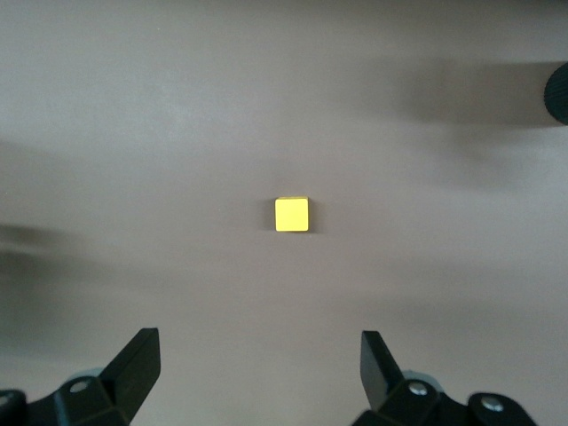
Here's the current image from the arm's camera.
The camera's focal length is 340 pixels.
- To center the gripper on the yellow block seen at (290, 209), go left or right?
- Right.
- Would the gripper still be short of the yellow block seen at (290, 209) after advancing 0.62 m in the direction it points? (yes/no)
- No.
